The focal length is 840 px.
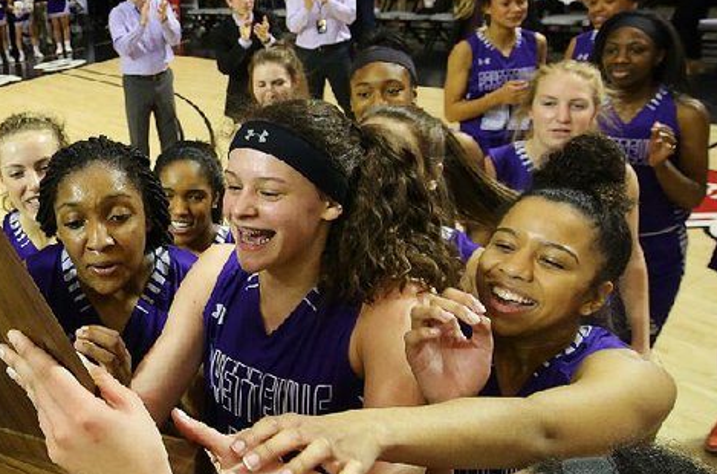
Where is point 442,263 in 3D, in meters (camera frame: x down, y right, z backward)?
(0.05, 0.16, -1.64)

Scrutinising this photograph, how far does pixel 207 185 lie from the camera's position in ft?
8.79

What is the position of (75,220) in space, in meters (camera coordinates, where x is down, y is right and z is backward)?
(-0.04, -0.65, -1.90)

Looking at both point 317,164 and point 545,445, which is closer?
point 545,445

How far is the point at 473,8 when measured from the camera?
5.01 m

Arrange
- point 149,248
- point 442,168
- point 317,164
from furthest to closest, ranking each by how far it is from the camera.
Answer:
1. point 442,168
2. point 149,248
3. point 317,164

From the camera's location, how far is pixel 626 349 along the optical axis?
1607 mm

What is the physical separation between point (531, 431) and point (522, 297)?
0.45 metres

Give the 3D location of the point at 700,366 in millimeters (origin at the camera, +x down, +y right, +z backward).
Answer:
(609, 1595, -3990)

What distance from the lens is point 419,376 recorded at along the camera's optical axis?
133 cm

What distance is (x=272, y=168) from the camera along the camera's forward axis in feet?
5.11

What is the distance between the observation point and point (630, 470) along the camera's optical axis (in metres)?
0.95

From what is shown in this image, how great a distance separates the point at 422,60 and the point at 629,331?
9.13 metres

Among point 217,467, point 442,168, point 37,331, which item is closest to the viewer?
point 37,331

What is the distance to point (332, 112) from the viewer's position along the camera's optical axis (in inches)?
66.3

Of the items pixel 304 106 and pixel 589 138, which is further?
pixel 589 138

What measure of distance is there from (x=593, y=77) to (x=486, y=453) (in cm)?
190

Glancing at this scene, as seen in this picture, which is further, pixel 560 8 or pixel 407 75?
pixel 560 8

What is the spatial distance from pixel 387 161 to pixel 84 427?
1110 millimetres

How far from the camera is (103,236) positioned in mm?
1869

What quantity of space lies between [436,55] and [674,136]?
8547mm

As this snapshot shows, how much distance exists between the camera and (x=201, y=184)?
2661 millimetres

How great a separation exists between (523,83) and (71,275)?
260 centimetres
